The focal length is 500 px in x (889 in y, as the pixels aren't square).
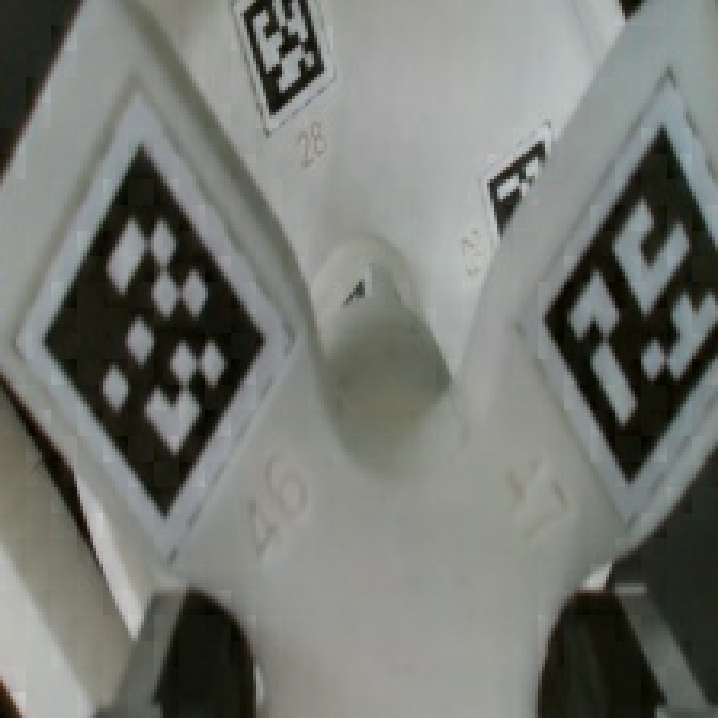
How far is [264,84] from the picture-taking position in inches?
6.58

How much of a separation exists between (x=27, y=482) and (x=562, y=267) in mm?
177

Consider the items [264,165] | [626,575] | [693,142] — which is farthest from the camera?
[626,575]

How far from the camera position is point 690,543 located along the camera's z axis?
0.677 ft

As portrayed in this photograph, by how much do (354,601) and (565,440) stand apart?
3.1cm

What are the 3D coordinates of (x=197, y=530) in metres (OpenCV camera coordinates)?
(-0.022, 0.013, 0.068)

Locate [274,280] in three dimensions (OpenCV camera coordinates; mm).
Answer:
(-11, -5, 62)

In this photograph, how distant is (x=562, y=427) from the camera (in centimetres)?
6.6

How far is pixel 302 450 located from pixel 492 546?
0.090 feet

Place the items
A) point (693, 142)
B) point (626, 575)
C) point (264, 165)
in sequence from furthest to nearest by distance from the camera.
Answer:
point (626, 575) → point (264, 165) → point (693, 142)

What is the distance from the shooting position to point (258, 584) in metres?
0.071

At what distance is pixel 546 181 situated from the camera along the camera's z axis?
6.3 cm

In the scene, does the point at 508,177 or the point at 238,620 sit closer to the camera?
the point at 238,620

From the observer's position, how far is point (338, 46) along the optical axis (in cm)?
16.6

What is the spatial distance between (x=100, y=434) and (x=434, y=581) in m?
0.045

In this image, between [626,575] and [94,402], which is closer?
[94,402]

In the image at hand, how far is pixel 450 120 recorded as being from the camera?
0.171 metres

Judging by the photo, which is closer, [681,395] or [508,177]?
[681,395]

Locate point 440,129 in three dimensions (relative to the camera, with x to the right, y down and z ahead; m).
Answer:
(0.026, -0.043, 0.172)

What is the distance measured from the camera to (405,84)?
0.169m

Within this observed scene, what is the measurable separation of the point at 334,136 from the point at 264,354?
11.5cm

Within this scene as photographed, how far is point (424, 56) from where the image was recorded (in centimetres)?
16.8

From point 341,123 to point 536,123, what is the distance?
2.61 inches
